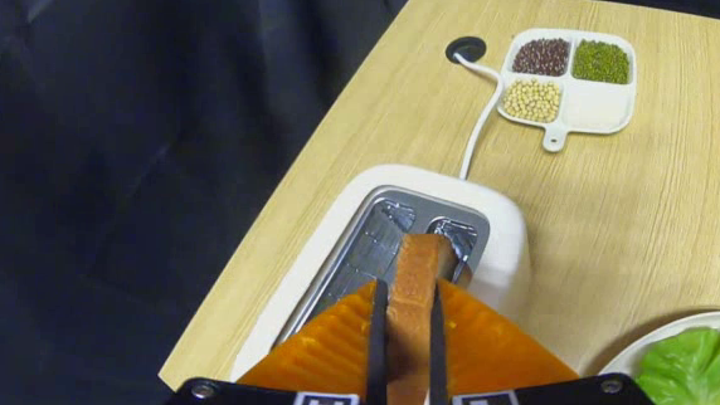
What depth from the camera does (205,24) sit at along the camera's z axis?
2.301 ft

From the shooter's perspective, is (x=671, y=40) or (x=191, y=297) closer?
(x=671, y=40)

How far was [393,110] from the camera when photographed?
1.633ft

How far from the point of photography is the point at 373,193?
10.20 inches

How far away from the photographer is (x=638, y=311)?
0.288 meters

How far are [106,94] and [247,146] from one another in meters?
0.349

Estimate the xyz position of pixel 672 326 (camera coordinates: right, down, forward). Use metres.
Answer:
(0.247, 0.137, 0.257)

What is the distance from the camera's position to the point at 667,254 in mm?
296

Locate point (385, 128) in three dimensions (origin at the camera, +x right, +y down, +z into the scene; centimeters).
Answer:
(3.1, -10.1, 49.1)

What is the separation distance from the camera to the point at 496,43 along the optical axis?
1.573 feet

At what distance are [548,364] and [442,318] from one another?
4.0 centimetres

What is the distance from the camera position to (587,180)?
0.360 metres

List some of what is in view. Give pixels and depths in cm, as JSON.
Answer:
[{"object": "divided tray", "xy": [570, 81], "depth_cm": 39.1}, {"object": "single toaster", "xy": [389, 237], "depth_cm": 24.5}, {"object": "bread slice", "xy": [413, 317], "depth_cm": 13.3}]

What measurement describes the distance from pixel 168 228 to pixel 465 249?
77.0cm

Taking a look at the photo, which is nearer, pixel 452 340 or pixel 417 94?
pixel 452 340

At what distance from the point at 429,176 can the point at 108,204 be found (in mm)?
722

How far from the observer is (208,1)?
675mm
